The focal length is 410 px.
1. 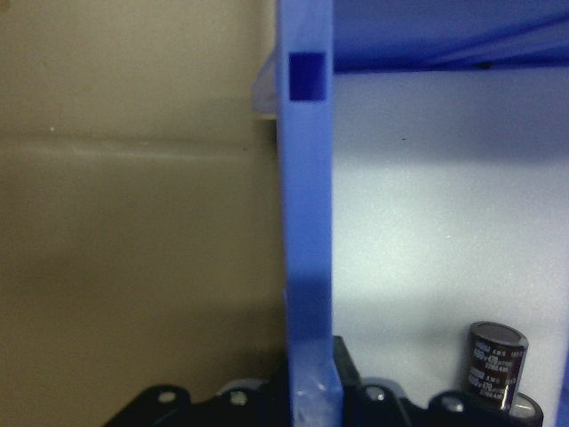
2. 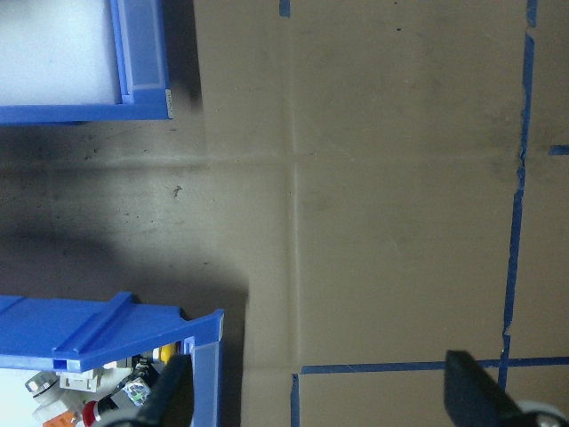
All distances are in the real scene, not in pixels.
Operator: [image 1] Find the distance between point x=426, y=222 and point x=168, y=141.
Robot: 16.2 cm
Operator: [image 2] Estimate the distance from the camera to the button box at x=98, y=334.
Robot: 36.1 cm
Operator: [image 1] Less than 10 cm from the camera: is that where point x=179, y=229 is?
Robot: No
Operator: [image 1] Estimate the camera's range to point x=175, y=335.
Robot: 26.3 cm
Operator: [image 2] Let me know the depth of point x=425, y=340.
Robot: 45.7 cm
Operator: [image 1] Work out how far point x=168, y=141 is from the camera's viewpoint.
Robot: 24.3 cm
